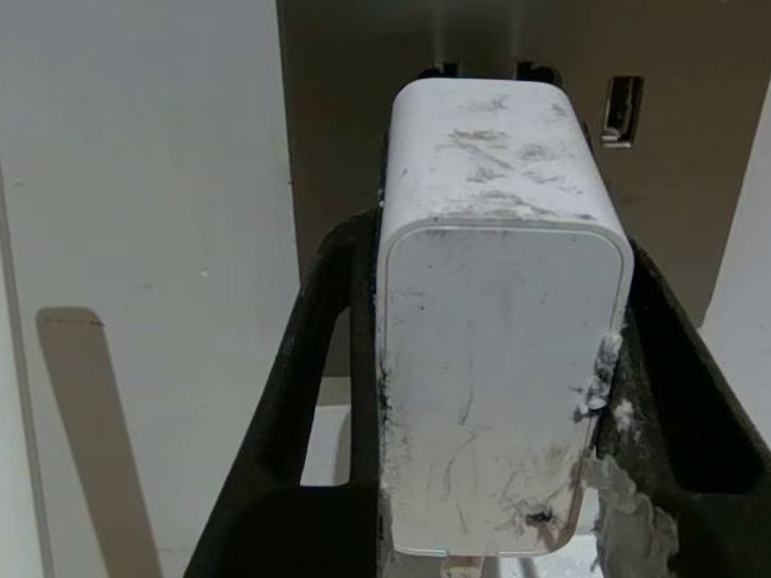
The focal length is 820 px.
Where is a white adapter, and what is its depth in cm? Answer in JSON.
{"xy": [504, 270], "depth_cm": 10.0}
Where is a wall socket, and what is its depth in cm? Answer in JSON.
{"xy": [642, 23], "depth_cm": 14.2}
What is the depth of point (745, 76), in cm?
14.9
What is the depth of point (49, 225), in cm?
16.6
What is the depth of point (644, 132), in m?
0.15
